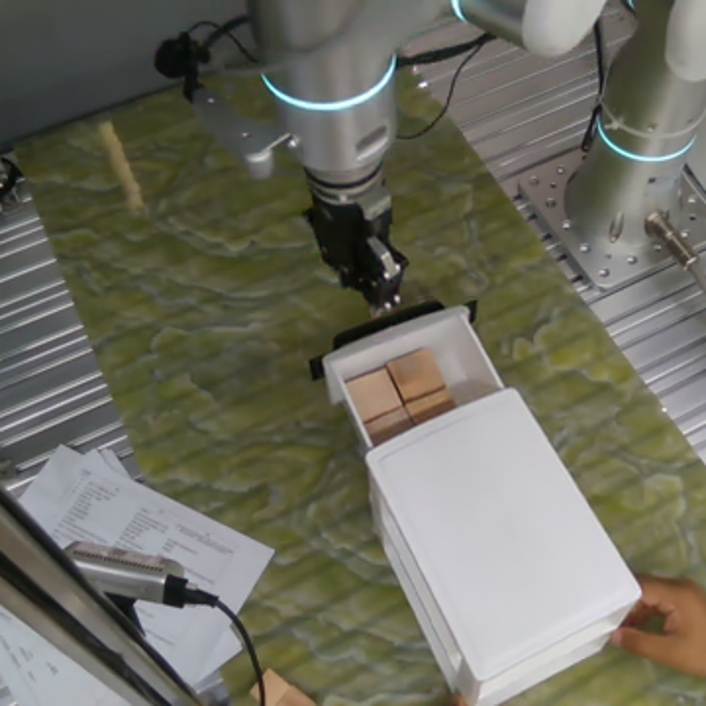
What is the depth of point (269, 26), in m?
0.602
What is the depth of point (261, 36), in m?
0.619
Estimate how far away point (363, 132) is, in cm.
68.8
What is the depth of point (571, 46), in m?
0.643
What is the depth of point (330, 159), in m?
0.706
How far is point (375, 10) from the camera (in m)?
0.604
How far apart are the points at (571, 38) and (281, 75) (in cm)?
20.5
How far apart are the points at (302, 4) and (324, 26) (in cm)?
2.1
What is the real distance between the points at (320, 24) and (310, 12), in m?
0.011
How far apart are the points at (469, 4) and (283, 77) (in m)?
0.140
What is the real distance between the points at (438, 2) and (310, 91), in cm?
11.0
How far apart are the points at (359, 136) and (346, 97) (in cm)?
4.5
